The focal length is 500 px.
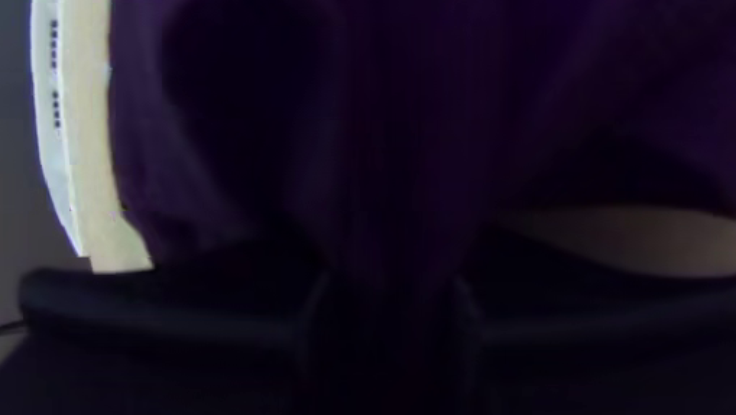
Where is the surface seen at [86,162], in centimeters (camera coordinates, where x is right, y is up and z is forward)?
(-34.5, 3.5, 54.0)

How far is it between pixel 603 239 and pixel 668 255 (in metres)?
0.019

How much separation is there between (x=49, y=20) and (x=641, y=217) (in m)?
1.044

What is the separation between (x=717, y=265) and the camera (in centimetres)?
10.6

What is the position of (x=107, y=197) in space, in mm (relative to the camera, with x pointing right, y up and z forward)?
(-284, -4, 494)

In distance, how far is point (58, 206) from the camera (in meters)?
0.803

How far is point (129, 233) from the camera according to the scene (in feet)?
1.498

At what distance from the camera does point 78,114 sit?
1.719ft

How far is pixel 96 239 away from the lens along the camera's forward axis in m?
0.604

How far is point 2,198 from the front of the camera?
1207mm

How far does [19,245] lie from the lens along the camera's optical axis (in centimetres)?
126.5

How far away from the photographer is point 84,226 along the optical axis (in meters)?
0.646

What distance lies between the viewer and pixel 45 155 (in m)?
0.891

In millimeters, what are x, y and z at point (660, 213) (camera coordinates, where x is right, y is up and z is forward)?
(70, -5, 107)
